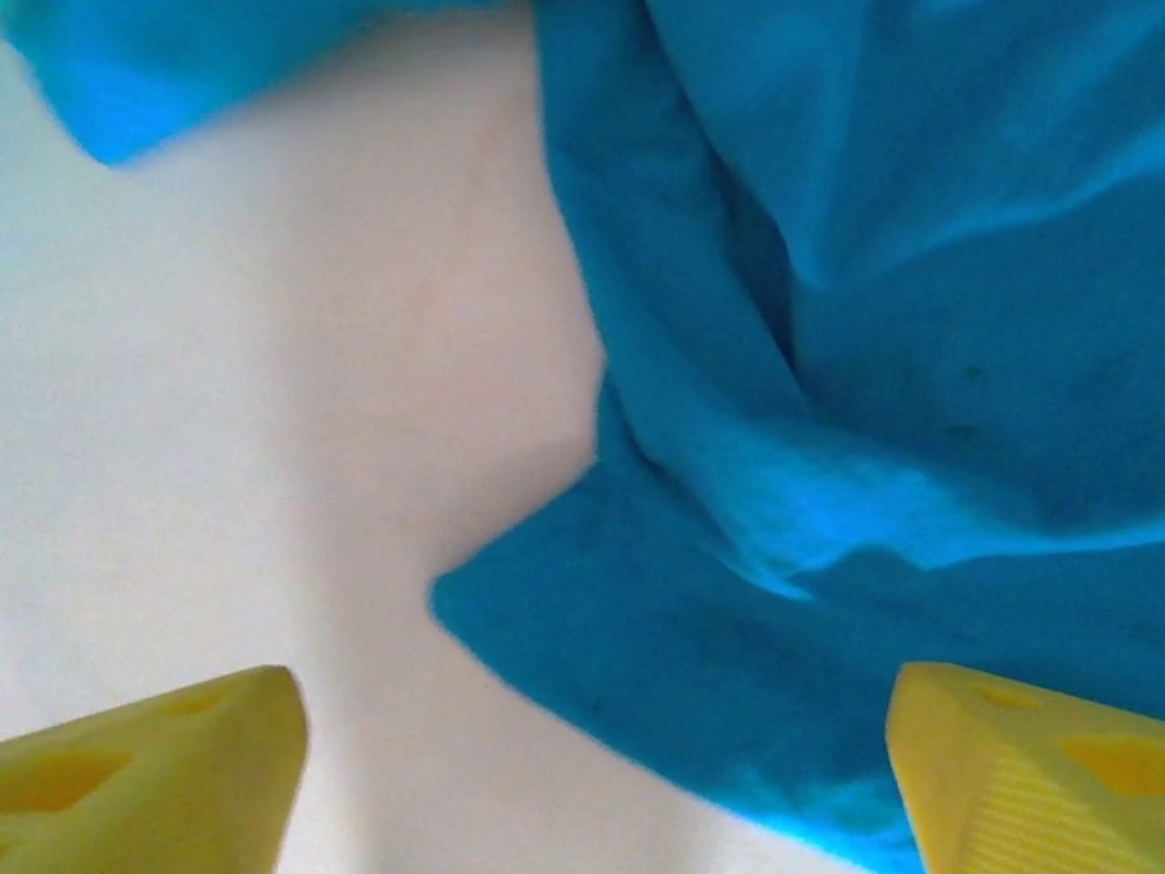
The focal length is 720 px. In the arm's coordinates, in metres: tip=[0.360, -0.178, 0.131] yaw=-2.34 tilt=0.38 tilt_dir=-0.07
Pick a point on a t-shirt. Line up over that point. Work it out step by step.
T-shirt: pixel (729, 619)
Going straight down, the gripper lands at: (690, 507)
Gap right in the picture ≈ 0.011 m
Gap up in the picture ≈ -0.033 m
Picture right, in the arm's axes = (cos(yaw), sin(yaw)) = (cos(-2.34), sin(-2.34)) = (-0.696, -0.718)
Picture up, in the arm's axes = (-sin(yaw), cos(yaw)) = (0.718, -0.696)
Move = gap right × picture right + gap up × picture up = 0.011 × (-0.696, -0.718) + (-0.033) × (0.718, -0.696) = (-0.031, 0.015) m
Goal = tip + move = (0.360, -0.178) + (-0.031, 0.015) = (0.329, -0.163) m
Length of the move = √((-0.031)² + 0.015²) = 0.034 m
Lined up before the move (within 0.02 m)? 0.034 ≥ 0.02, so no
